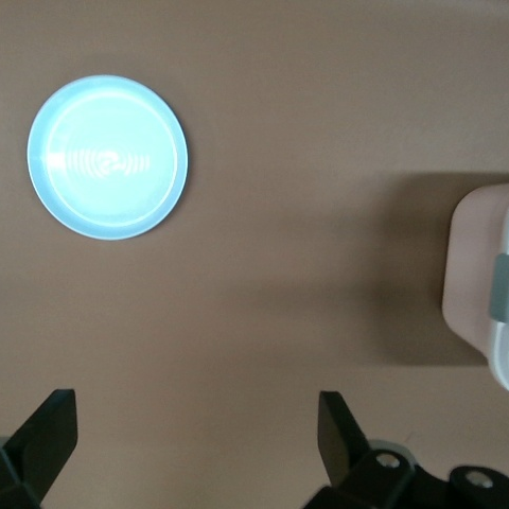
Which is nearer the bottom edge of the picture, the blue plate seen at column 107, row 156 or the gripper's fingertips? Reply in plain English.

The gripper's fingertips are nearer the bottom of the picture than the blue plate seen at column 107, row 156.

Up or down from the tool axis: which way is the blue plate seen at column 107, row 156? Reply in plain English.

In the gripper's own frame, pointing straight at the blue plate seen at column 107, row 156 requires the gripper to move up.

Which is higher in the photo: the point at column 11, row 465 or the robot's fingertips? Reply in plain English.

In the photo, the robot's fingertips appear higher than the point at column 11, row 465.

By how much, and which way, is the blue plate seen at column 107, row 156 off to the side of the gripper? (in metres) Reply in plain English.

Relative to the jaws, the side-to-side position of the blue plate is 0.128 metres left.

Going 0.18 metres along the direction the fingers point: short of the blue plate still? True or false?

True

